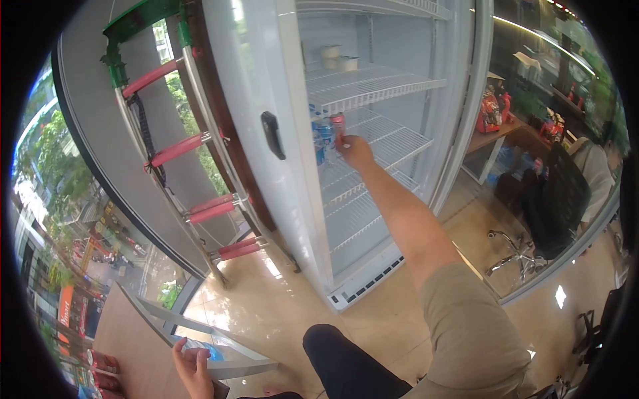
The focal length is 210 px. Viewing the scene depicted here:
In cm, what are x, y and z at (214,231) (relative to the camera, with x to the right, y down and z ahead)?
(-72.9, 19.7, 121.6)

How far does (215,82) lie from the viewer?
64.1 cm

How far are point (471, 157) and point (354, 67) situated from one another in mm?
1398

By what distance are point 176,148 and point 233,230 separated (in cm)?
76.9

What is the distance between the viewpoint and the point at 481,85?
15.30 inches

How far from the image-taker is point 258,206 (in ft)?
3.69

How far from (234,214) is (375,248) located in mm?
1189

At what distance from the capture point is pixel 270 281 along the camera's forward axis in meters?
1.19

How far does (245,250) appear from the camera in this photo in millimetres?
987

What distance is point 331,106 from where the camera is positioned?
0.31m

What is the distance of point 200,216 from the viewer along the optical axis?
2.479 ft

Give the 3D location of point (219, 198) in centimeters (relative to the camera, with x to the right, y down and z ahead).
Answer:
(-45.8, -1.4, 81.0)

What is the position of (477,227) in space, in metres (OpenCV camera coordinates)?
(1.151, 0.192, 1.214)

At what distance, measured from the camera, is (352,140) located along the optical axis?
53.8 centimetres

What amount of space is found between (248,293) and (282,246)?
39.6cm

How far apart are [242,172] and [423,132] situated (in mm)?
840

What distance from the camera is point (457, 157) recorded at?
1.978ft

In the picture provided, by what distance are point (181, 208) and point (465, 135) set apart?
1.16 m
